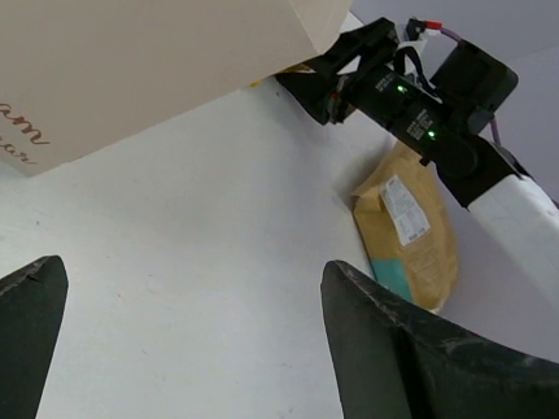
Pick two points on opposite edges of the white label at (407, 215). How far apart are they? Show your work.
Real span ≈ 9.1 cm
Endpoints: (392, 177), (417, 239)
Span in the image = sqrt((417 - 392)^2 + (239 - 177)^2) = 67 px
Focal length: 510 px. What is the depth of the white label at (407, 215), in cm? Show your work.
Distance = focal length * real span / span in the image = 510 * 9.1 / 67 = 69.3 cm
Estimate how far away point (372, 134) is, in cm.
79.2
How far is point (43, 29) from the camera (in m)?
0.254
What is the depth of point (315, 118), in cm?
63.6
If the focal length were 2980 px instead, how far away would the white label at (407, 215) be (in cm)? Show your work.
Distance = focal length * real span / span in the image = 2980 * 9.1 / 67 = 404.7 cm
